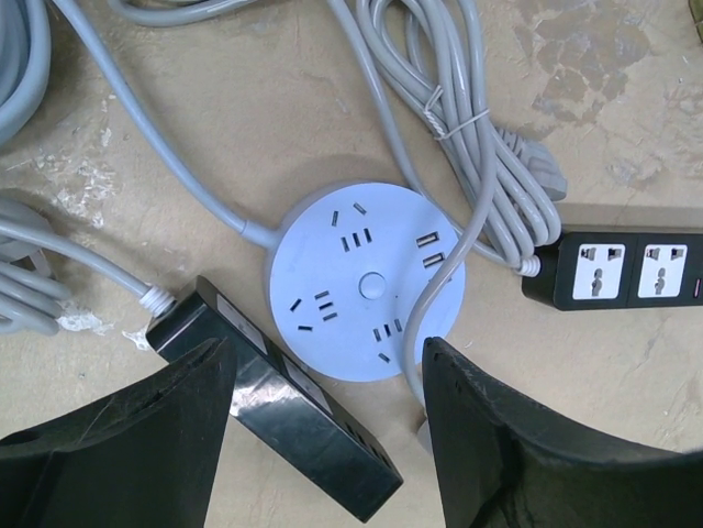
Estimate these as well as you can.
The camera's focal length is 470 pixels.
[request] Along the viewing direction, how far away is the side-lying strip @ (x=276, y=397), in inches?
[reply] Its depth is about 8.9 inches.
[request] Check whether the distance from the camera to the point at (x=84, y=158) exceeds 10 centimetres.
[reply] yes
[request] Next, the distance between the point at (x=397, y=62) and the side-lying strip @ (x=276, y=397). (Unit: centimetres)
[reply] I'd say 17.9 centimetres.
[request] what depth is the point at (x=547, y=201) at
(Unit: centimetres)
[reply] Approximately 24.6 centimetres.
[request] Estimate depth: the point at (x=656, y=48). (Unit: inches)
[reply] That's 11.8 inches.
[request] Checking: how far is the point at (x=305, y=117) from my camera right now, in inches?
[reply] I'd estimate 9.9 inches.
